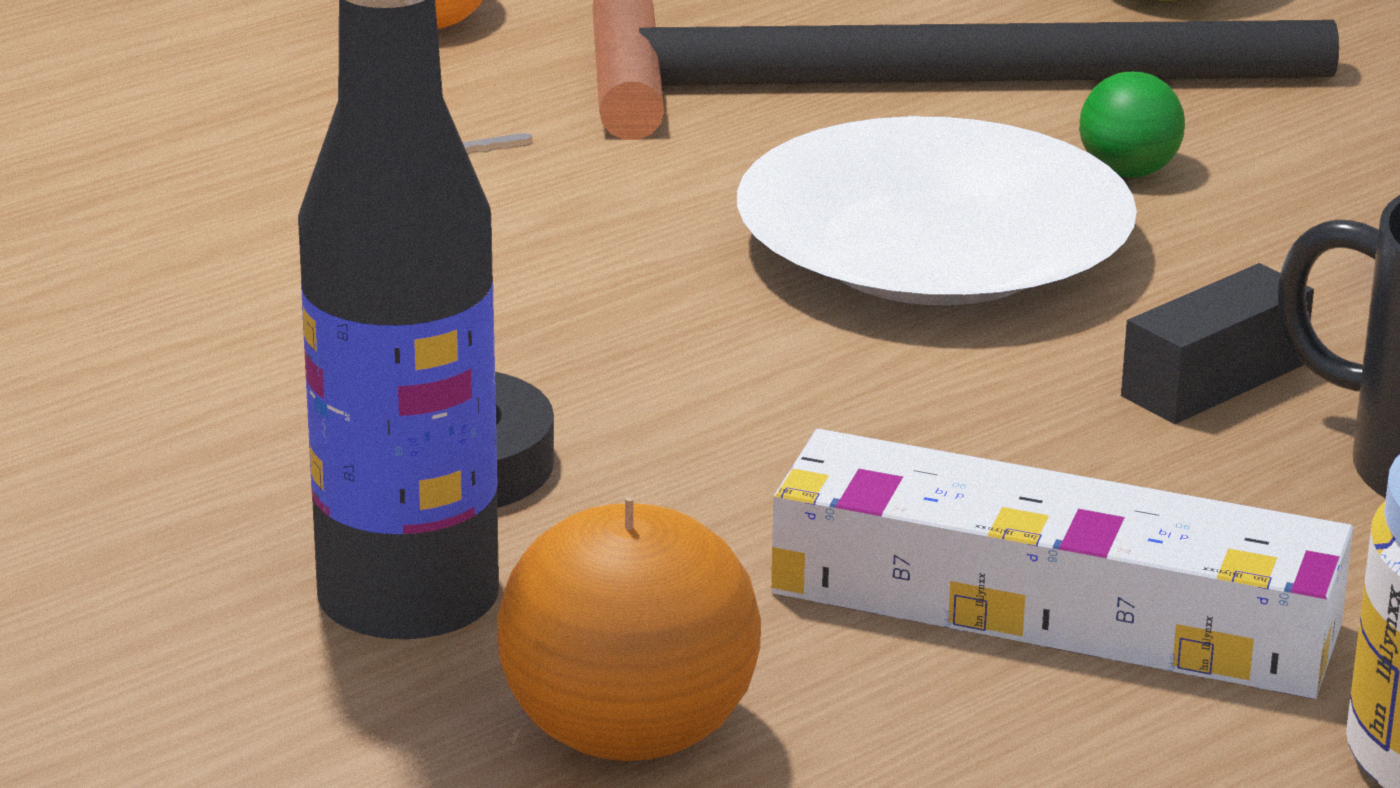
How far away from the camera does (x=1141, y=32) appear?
4.954ft

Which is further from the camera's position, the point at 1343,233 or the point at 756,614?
the point at 1343,233

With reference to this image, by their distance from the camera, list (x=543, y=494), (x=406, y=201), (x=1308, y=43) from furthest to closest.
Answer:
(x=1308, y=43) → (x=543, y=494) → (x=406, y=201)

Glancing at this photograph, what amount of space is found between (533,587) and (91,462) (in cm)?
24.6

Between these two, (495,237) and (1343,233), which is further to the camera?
(495,237)

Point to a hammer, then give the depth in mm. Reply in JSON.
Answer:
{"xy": [930, 54], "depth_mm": 1503}

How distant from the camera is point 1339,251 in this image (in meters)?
1.39

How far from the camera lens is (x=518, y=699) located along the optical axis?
1068 millimetres

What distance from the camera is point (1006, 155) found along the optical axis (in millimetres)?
1424

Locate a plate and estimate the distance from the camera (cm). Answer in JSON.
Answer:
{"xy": [936, 207], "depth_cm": 140.7}

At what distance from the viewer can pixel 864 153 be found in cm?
142.6

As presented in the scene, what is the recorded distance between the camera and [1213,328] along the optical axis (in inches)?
49.74

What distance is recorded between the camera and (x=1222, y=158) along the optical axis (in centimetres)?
145.8

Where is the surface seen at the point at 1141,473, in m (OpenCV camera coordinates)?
(0.154, 0.028, 1.236)

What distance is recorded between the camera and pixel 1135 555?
1.12 meters

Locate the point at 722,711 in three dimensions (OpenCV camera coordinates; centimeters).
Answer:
(0.7, 9.5, 106.3)

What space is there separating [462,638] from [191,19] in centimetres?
51.8

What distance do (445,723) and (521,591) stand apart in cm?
6.5

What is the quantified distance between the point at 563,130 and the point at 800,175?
0.395 ft
